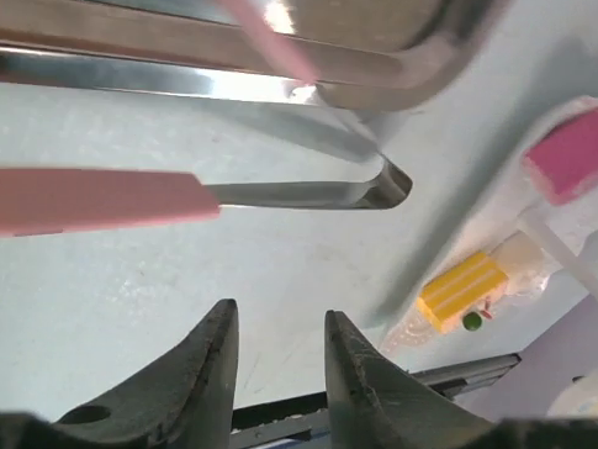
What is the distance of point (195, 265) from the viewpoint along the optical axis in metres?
0.250

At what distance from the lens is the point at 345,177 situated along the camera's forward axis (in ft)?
0.865

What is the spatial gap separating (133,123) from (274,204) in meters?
0.083

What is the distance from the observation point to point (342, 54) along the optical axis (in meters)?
0.202

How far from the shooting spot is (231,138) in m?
0.206

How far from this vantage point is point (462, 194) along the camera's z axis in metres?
0.347

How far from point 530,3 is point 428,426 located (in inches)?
9.16

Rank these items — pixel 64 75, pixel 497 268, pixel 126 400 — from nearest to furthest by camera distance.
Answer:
pixel 126 400, pixel 64 75, pixel 497 268

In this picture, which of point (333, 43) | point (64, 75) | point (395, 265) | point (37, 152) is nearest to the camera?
point (64, 75)

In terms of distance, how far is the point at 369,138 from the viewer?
0.829 feet

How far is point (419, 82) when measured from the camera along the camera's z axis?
8.86 inches

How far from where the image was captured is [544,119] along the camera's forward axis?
0.989 ft

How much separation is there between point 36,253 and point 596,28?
0.295 meters

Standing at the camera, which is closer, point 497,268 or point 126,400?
point 126,400

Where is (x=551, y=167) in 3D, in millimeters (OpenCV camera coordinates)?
(154, -35, 327)

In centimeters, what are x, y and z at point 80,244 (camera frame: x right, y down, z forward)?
(-8.4, 0.8, 20.1)

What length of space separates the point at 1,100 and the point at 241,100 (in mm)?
73

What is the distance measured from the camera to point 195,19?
6.37 inches

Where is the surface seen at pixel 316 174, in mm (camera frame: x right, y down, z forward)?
(8, -23, 249)

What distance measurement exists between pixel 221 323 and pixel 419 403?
5.7 centimetres

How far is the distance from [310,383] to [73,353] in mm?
247

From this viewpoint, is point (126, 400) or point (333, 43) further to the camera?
point (333, 43)

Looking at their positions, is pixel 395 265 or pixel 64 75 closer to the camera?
pixel 64 75
